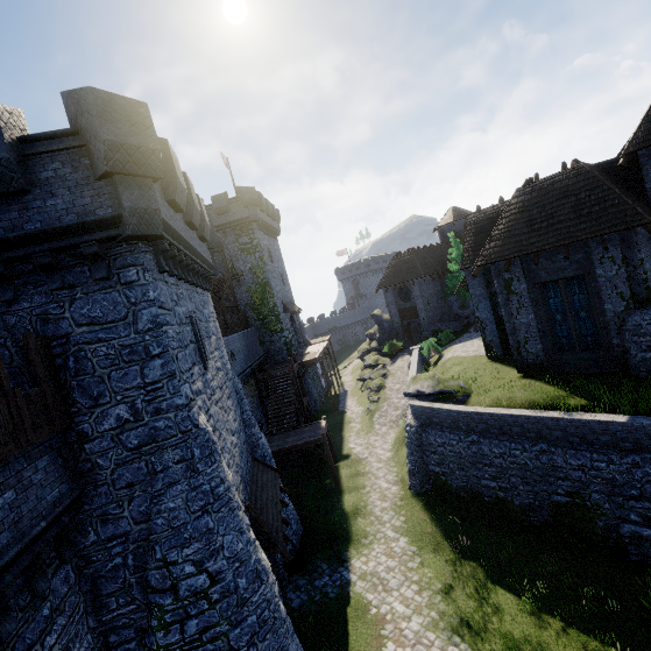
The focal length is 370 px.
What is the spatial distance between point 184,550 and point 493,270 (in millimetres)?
17054

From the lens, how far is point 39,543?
753cm

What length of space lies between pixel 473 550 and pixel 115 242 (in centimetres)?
1641

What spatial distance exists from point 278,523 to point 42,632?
23.1 feet

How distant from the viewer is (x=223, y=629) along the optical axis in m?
9.14

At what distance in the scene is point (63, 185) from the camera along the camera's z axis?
8.46 metres

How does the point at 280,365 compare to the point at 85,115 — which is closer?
the point at 85,115

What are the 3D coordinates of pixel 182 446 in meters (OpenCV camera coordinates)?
(-3.53, 2.98, 9.48)

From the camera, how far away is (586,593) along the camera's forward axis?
11807 millimetres

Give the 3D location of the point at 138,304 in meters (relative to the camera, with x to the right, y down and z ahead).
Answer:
(-4.56, -0.52, 9.22)

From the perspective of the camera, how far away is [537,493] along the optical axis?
14.2 metres

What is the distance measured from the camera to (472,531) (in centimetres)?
1556

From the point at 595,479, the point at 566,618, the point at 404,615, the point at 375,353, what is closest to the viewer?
the point at 566,618

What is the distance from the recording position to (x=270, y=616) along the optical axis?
992 cm

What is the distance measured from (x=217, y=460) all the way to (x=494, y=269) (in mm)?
15440

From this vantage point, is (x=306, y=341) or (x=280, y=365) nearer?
(x=280, y=365)

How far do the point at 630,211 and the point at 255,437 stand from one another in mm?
18532

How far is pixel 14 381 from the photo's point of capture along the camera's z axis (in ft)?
28.5

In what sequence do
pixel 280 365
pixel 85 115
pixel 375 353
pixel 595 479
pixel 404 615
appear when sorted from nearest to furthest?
1. pixel 85 115
2. pixel 595 479
3. pixel 404 615
4. pixel 280 365
5. pixel 375 353

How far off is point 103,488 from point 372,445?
19868mm

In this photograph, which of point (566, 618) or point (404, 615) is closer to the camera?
point (566, 618)

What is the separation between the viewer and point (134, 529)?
30.7 feet

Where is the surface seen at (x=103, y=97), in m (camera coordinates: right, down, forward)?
(-4.91, -5.05, 8.18)
